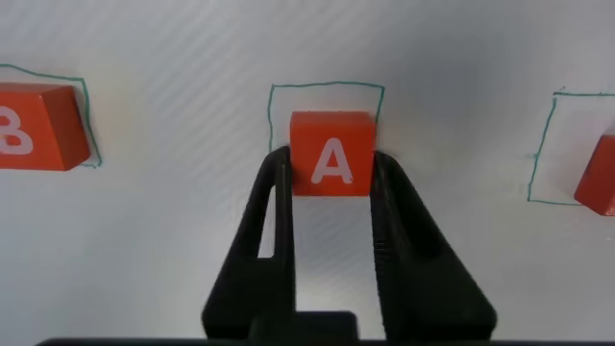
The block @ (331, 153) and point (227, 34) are 2 inches apart.
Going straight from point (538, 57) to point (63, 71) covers 7 inches.
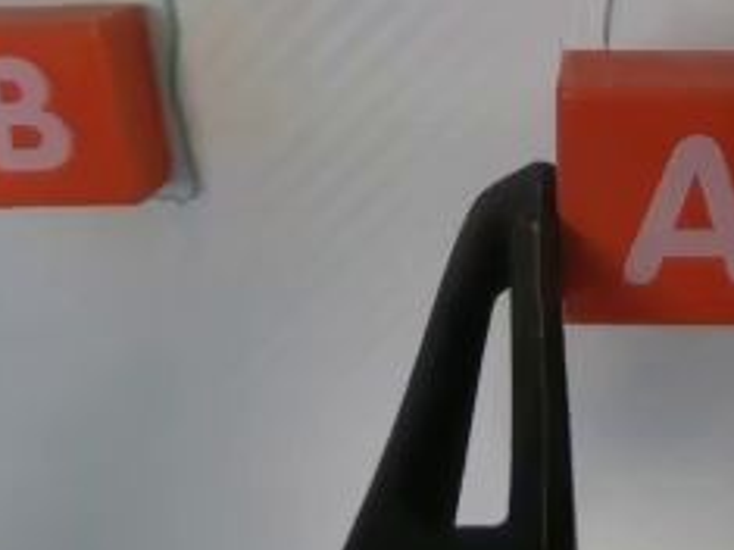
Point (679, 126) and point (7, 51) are 4 inches apart.
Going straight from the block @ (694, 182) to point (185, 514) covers 5 inches.
